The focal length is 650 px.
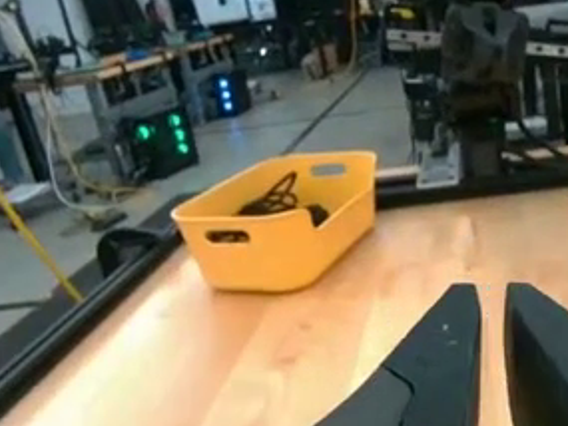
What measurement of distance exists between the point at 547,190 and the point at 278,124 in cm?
491.6

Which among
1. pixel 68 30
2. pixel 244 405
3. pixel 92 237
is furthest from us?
pixel 68 30

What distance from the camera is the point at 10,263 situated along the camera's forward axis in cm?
371.3

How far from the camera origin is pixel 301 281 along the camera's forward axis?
58.6 centimetres

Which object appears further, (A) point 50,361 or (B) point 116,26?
(B) point 116,26

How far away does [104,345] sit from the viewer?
580 mm

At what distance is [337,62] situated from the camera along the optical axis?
20.050ft

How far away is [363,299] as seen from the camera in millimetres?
541

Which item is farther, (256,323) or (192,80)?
(192,80)

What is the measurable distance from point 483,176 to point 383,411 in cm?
69.5

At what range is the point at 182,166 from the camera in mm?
4913

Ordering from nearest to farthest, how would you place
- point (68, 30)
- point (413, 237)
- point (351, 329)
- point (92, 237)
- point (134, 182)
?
point (351, 329) → point (413, 237) → point (92, 237) → point (134, 182) → point (68, 30)

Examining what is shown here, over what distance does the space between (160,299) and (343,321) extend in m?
0.206

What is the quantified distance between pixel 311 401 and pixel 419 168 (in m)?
0.452

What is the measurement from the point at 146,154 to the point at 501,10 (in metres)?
4.435

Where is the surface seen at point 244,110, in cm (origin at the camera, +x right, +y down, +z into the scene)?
(-33.4, -94.0, 611.6)

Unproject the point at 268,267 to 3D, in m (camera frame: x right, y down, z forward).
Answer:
(-0.011, 0.048, 0.581)

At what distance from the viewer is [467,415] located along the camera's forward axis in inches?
2.54

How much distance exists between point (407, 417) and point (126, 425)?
16.71 inches

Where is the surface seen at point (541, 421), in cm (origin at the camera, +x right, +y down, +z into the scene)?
(3.1, 2.6, 7.5)

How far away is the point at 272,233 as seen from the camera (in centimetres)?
56.5

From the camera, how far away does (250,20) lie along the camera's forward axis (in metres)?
5.849

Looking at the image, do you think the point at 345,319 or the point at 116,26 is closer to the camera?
the point at 345,319
